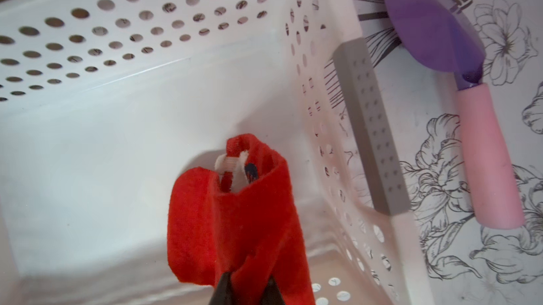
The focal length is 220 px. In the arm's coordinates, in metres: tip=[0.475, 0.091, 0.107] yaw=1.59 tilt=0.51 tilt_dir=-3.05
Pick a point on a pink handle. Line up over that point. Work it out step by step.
Pink handle: at (497, 205)
Going straight down, the gripper lands at: (246, 285)
Gap right in the picture ≈ 0.179 m
Gap up in the picture ≈ 0.024 m
Picture right, in the arm's axes = (cos(yaw), sin(yaw)) = (cos(1.59), sin(1.59)) = (-0.019, 1.000)
Picture up, in the arm's axes = (-sin(yaw), cos(yaw)) = (-1.000, -0.019)
Move = gap right · picture right + gap up · picture up = 0.179 · (-0.019, 1.000) + 0.024 · (-1.000, -0.019) = (-0.027, 0.179) m
Goal = tip + move = (0.475, 0.091) + (-0.027, 0.179) = (0.448, 0.270) m
Distance to move = √((-0.027)² + 0.179²) = 0.181 m
Lined up before the move (within 0.02 m)? 0.181 ≥ 0.02, so no
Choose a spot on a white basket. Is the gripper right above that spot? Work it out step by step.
White basket: at (75, 152)
Going straight down, the gripper lands at: (246, 285)
Gap right in the picture ≈ -0.149 m
Gap up in the picture ≈ 0.058 m
Picture right, in the arm's axes = (cos(yaw), sin(yaw)) = (cos(1.59), sin(1.59)) = (-0.019, 1.000)
Picture up, in the arm's axes = (-sin(yaw), cos(yaw)) = (-1.000, -0.019)
Move = gap right · picture right + gap up · picture up = -0.149 · (-0.019, 1.000) + 0.058 · (-1.000, -0.019) = (-0.055, -0.150) m
Goal = tip + move = (0.475, 0.091) + (-0.055, -0.150) = (0.420, -0.059) m
Distance to move = √((-0.055)² + (-0.150)²) = 0.160 m
Lined up (within 0.02 m)? 0.160 ≥ 0.02, so no
